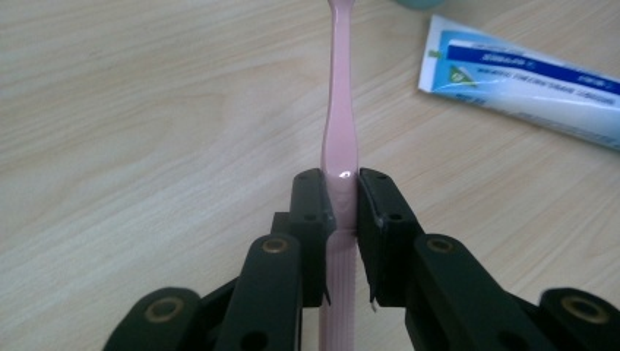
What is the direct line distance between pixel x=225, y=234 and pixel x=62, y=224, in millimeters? About 71mm apart.
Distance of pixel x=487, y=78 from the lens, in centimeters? Roughly 18.7cm from the viewpoint.
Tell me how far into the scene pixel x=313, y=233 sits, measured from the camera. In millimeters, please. It's about 72mm away.
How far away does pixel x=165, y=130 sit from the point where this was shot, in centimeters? Its depth is about 15.8cm.
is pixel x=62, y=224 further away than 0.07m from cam yep
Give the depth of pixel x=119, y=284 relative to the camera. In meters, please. Around 0.138m.
